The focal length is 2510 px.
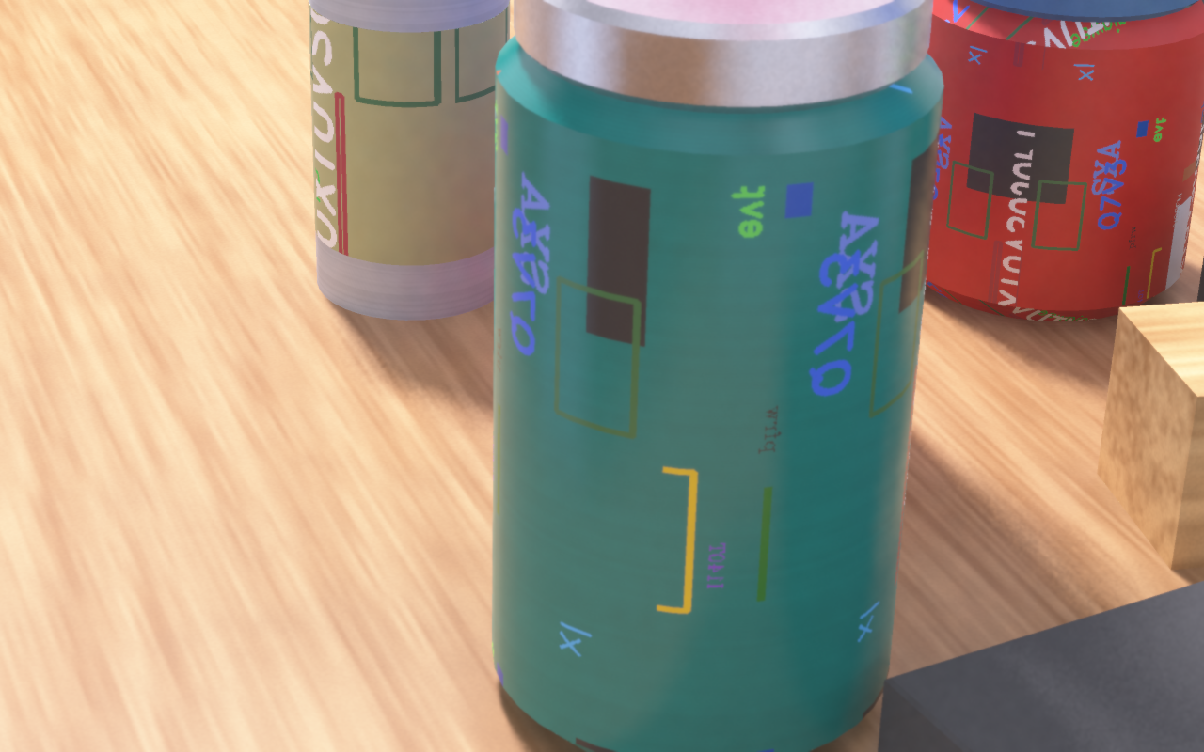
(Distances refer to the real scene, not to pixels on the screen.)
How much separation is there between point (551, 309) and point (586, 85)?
0.041 metres

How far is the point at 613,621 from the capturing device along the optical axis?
44.1 centimetres

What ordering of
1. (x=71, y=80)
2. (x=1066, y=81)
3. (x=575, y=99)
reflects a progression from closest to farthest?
1. (x=575, y=99)
2. (x=1066, y=81)
3. (x=71, y=80)

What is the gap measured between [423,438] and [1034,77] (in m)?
0.169

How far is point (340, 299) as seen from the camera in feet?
2.059

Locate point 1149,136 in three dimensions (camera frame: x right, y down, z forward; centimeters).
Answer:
(13.2, -5.8, 60.6)

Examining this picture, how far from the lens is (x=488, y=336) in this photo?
0.616 meters

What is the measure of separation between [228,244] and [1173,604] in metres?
0.286

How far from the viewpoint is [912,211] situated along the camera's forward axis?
42.1 centimetres

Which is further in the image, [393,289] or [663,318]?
[393,289]

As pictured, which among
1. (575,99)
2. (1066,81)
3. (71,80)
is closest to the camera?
(575,99)

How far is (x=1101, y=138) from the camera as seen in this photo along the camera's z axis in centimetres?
60.2

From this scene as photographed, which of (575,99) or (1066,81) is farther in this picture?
(1066,81)

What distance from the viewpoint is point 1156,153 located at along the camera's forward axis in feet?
2.000

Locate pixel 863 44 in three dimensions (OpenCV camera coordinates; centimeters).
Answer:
(4.2, -5.3, 39.9)

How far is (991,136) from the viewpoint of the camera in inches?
23.93

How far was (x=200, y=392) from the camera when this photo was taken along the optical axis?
58.6 centimetres

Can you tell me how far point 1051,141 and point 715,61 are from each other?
22.9cm

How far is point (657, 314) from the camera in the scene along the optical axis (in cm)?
41.1

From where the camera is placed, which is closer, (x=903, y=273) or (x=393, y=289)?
(x=903, y=273)

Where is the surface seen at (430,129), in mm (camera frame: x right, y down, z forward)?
(-41, -59, 600)

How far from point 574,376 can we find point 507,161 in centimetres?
3.8

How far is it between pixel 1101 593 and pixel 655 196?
6.60 inches
